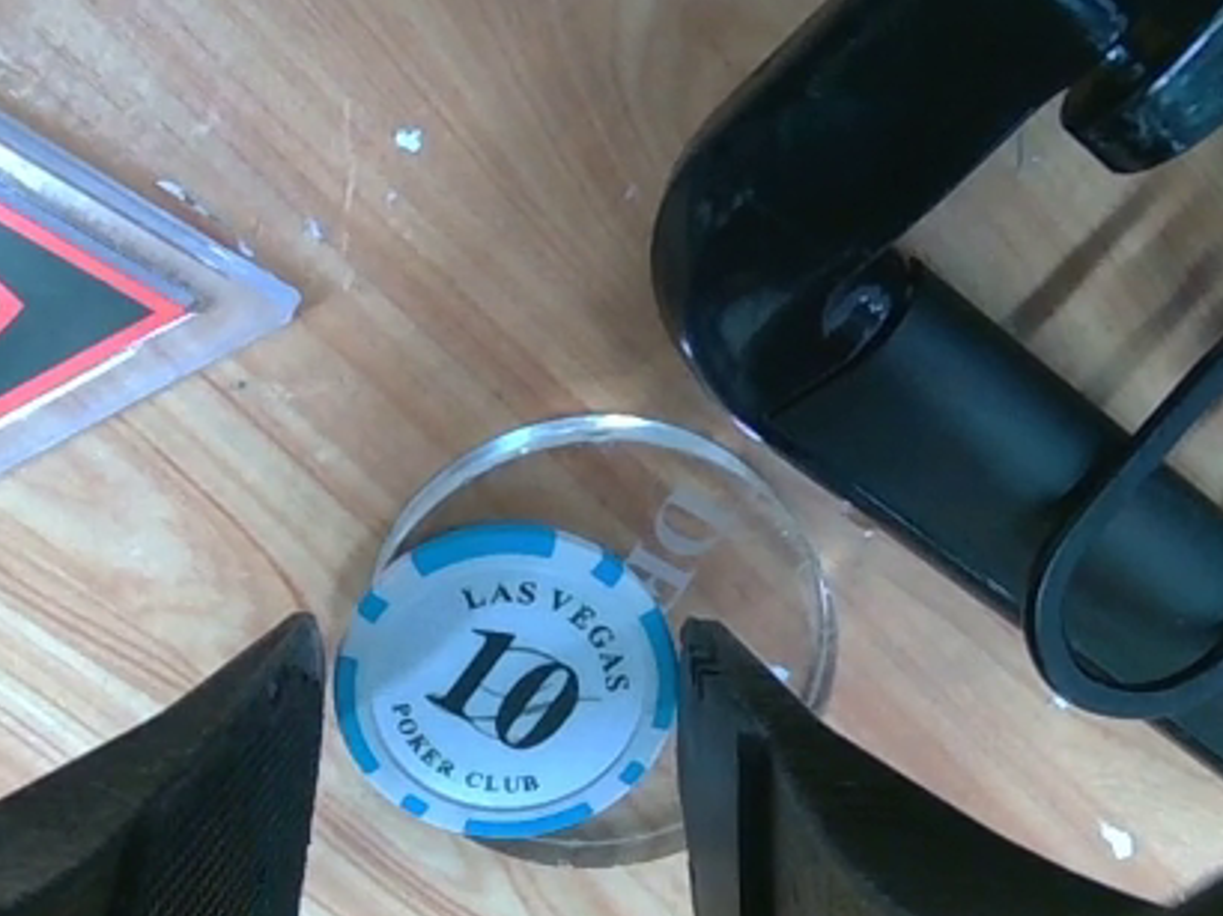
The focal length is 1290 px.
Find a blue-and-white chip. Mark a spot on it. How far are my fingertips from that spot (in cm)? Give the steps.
Where the fingertips would meet: at (503, 657), depth ~ 14.9 cm
Blue-and-white chip: at (508, 675), depth ~ 14.0 cm
Forward = object depth - fingertip depth = 14.0 - 14.9 = -0.9 cm
Right of the fingertips ~ 0.1 cm
Down from the fingertips ~ 0.1 cm
Straight-line distance = sqrt(forward**2 + right**2 + down**2) = sqrt((-0.9)**2 + 0.1**2 + 0.1**2) = 0.9 cm
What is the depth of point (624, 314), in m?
0.147
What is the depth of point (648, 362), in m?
0.149
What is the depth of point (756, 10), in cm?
13.6
